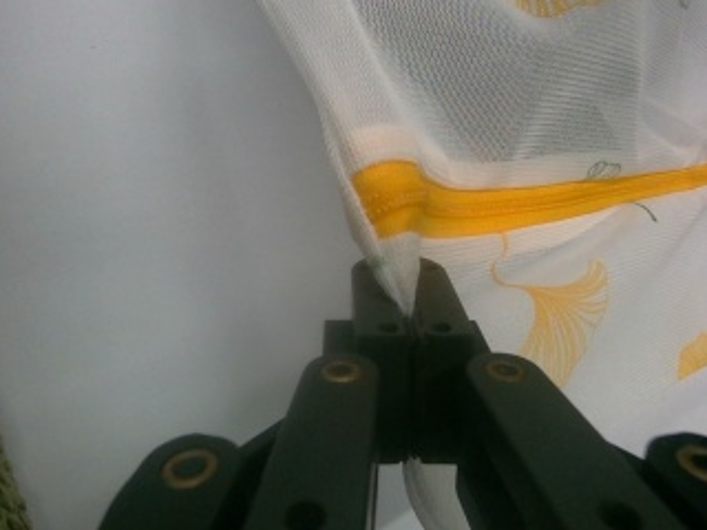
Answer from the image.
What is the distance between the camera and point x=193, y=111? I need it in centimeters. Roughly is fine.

17 centimeters.

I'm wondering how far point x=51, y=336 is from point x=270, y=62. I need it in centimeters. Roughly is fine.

12 centimeters.

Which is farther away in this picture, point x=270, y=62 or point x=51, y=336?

Point x=270, y=62.

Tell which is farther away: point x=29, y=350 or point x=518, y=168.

Point x=518, y=168.

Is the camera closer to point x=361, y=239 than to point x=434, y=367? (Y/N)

N.

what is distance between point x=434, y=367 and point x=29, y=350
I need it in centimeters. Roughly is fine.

12 centimeters.

